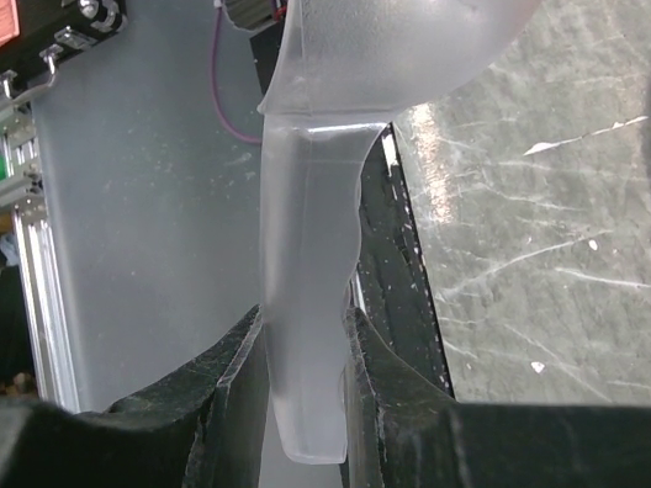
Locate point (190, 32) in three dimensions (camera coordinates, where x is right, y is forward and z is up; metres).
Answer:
(-0.155, 0.558, 0.242)

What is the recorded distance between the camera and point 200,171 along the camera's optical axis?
54.9 cm

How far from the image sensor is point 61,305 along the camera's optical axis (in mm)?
658

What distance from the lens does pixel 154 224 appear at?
1.900 feet

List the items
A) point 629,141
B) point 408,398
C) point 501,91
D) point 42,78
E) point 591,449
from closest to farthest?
point 591,449 < point 408,398 < point 629,141 < point 501,91 < point 42,78

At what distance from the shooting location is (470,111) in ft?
1.374

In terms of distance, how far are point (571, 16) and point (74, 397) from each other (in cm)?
70.3

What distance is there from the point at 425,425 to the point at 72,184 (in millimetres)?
709

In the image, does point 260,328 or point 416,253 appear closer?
point 260,328

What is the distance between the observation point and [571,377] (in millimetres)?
379

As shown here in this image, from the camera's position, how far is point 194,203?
1.810 ft

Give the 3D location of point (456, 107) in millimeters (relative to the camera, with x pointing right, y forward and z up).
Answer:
(114, 424, 119)

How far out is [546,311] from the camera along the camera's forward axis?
0.388 metres

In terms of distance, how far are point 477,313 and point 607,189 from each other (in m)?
0.140

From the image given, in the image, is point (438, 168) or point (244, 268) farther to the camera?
point (244, 268)

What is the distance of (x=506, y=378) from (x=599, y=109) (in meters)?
0.227

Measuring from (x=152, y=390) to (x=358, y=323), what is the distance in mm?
57

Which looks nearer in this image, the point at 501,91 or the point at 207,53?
the point at 501,91

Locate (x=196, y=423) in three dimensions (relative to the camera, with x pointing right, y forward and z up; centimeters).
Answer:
(-1.8, 6.7, -2.5)

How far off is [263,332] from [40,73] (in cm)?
67.4

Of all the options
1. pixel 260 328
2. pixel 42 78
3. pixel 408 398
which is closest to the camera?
pixel 408 398

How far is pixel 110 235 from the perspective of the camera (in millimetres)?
615

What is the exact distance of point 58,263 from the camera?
2.171ft
